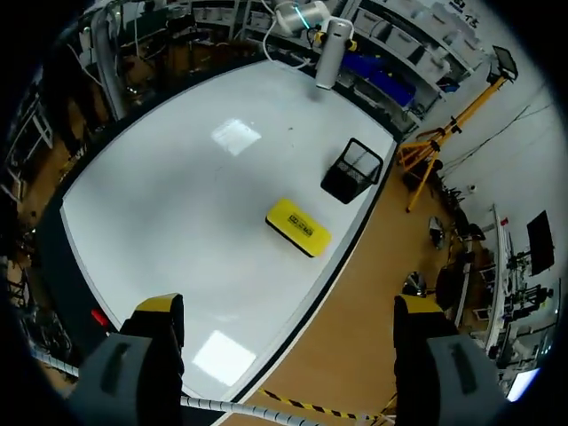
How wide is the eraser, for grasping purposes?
5.3 cm
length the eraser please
11.2 cm
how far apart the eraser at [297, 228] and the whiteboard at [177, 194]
22.4 cm
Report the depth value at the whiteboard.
29.6 cm
